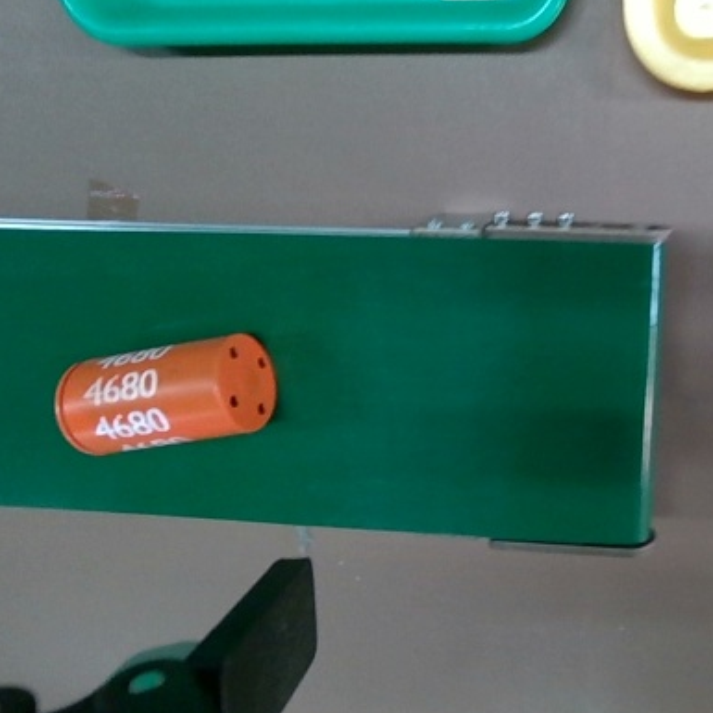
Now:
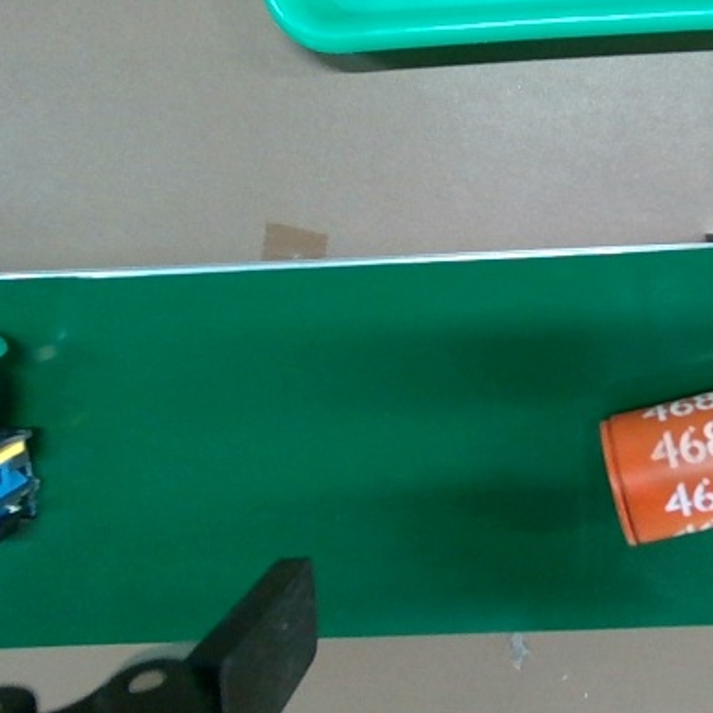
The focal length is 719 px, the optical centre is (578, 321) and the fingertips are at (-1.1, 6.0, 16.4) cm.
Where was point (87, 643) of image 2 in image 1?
out of view
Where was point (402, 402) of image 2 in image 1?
[155, 342]
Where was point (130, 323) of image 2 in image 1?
out of view
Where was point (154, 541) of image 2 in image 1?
out of view
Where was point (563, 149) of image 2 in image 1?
[328, 134]
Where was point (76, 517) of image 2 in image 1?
out of view
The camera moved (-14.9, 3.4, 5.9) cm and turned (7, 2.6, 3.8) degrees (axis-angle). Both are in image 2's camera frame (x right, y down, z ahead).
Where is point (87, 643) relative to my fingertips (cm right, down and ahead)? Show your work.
In image 1: out of view, so can't triangulate
Depth ≈ 28.5 cm
Right of the camera ≈ -19.7 cm
Down from the camera ≈ 12.9 cm
Offset = (right, down, depth) - fingertips = (-19.7, 12.9, 28.5) - (-1.1, 6.0, 16.4) = (-18.6, 6.9, 12.1) cm
Would the fingertips close on that exact spot? no
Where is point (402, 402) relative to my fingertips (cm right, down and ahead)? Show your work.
In image 1: (155, 342)
Lens distortion: small
Without the rotation = (155, 342) rotated by (-7, -2.6, -3.8) degrees = (109, 463)
Disparity in x = 109 - 402 = -293 px
Pixels from centre = 109 - 578 = -469 px
Depth = (focal length × move right - pixels from centre × move ahead) / disparity = (719 × (-14.9) - (-469) × 5.9) / (-293) = (-10713.1 - (-2767.1)) / (-293) = -7946 / (-293) = 27.1 cm
Right of the camera = (x - centre x) × depth / focal length = (402 - 578) × 27.1 / 719 = -6.6 cm
Down from the camera = (y - centre y) × depth / focal length = (402 - 321) × 27.1 / 719 = 3.1 cm
Offset = (right, down, depth) - fingertips = (-6.6, 3.1, 27.1) - (-1.1, 6.0, 16.4) = (-5.5, -2.9, 10.7) cm
Would the fingertips close on that exact spot? no
